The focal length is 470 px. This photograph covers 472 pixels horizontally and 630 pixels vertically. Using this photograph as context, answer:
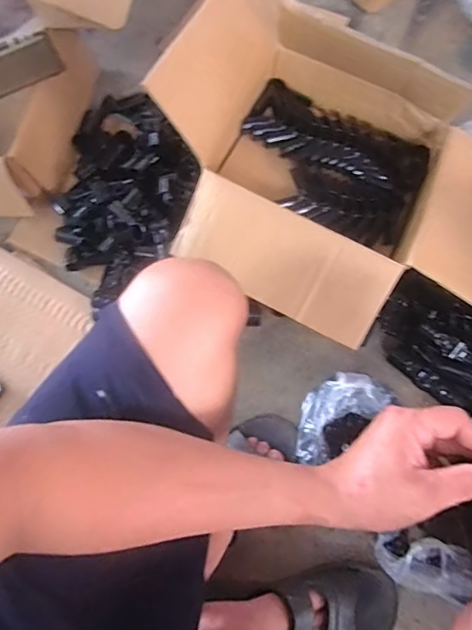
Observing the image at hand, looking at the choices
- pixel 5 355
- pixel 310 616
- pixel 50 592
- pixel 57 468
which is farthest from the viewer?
pixel 5 355

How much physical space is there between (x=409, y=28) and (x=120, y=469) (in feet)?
3.387

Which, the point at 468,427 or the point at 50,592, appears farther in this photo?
the point at 50,592

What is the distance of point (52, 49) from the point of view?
0.733m

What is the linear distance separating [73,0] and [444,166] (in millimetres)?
697

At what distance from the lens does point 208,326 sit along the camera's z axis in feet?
1.344

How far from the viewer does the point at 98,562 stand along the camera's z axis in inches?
17.64

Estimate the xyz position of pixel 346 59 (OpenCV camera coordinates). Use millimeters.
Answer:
(162, -375, 647)

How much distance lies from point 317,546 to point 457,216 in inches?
20.91

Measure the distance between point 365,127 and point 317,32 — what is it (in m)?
0.209

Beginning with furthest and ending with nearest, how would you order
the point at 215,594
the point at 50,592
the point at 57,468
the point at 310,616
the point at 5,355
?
1. the point at 5,355
2. the point at 215,594
3. the point at 310,616
4. the point at 50,592
5. the point at 57,468

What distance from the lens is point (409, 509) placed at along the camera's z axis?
35.7 cm

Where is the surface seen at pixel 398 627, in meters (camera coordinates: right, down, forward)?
(0.232, 0.433, 0.698)

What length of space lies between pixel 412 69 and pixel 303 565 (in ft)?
2.397

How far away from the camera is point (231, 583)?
728 mm

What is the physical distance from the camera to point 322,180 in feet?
2.420

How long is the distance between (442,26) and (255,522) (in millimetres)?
1065

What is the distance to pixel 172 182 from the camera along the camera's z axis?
0.779 m

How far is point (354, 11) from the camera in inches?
37.43

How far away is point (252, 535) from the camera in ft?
2.363

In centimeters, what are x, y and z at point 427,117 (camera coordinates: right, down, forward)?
(31.3, -32.4, 72.2)

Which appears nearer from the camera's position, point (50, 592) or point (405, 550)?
point (50, 592)

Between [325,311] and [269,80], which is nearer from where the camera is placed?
[325,311]
